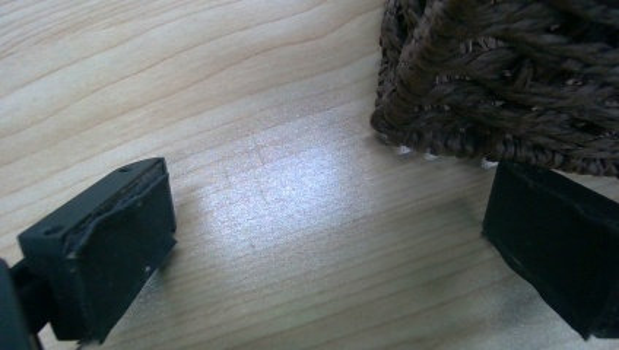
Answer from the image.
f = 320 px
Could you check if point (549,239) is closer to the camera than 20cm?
Yes.
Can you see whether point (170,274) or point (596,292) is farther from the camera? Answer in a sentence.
That's point (170,274).
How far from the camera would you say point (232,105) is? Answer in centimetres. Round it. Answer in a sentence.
The camera is 11cm from point (232,105).
